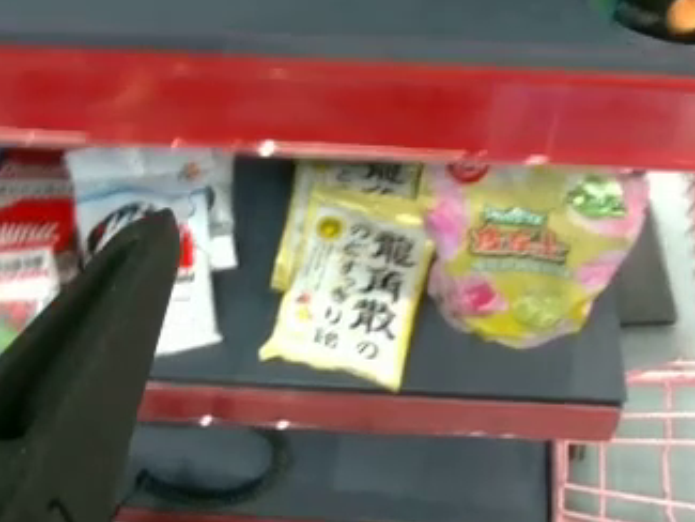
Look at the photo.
[request] Between the spot at (58, 249) and the spot at (484, 456), which is further from where the shot was taken?
[reply] the spot at (484, 456)
[request] Would you say the spot at (298, 360) is behind the spot at (589, 135), depth-wise, from the camera's view? Reply YES or NO.
[reply] YES
[request] From where the camera is, is the spot at (13, 176) the more distant one compared to the spot at (681, 24)? Reply YES or NO.
[reply] YES
[request] Can you tell if the spot at (394, 78) is more than 18 inches away from the camera? Reply YES or NO.
[reply] NO
[request] Estimate the distance that separates the spot at (484, 456) and the spot at (298, 360). Roughly is fine.
[reply] 18 inches
[request] The spot at (58, 249) and the spot at (13, 176): distance? Roughly is fine.
[reply] 5 inches
